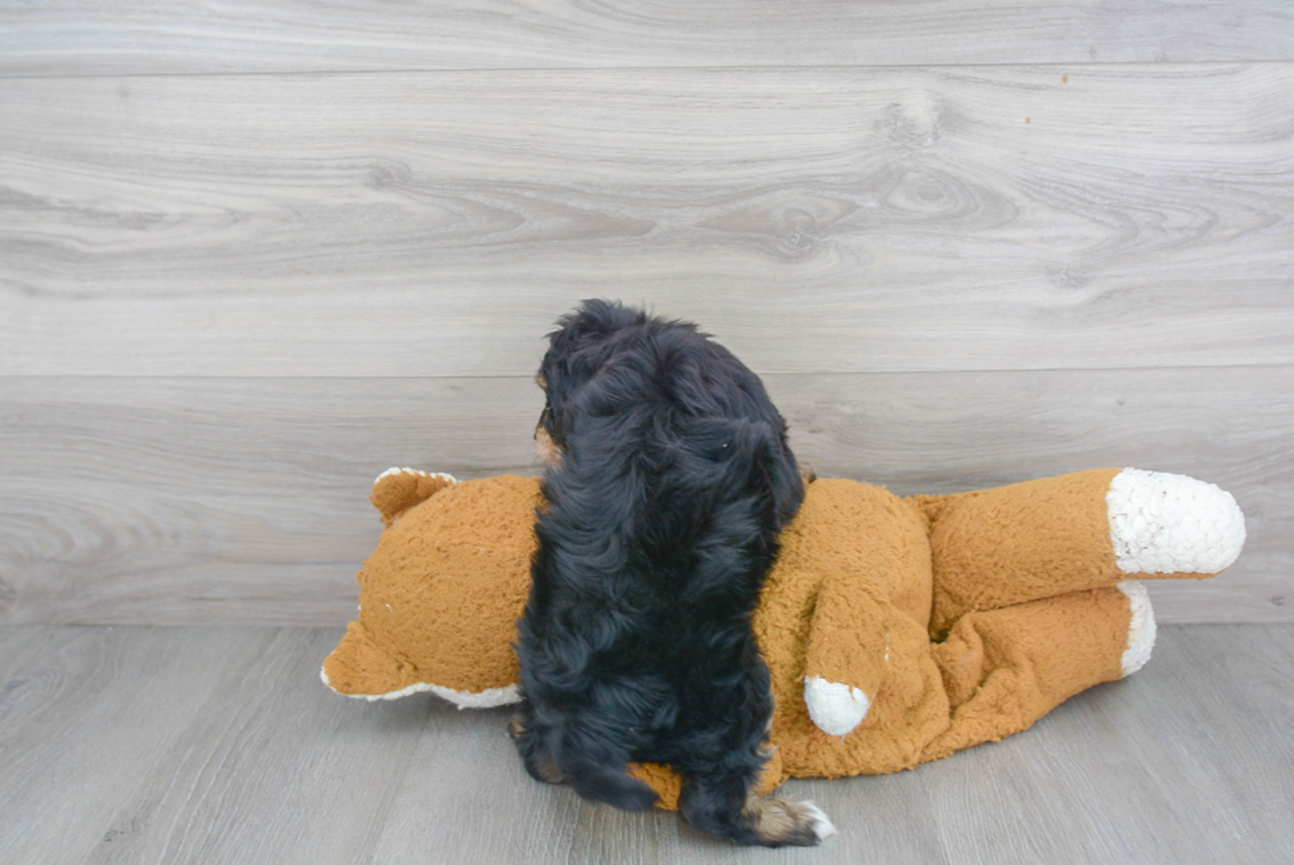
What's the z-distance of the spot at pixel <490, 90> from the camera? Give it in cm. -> 82.4 cm
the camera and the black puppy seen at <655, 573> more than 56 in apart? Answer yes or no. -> no
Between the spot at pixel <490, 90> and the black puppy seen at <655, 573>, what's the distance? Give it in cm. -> 37.6 cm
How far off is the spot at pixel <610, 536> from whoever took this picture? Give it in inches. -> 25.8 in
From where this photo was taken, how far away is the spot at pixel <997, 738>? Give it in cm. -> 76.2 cm
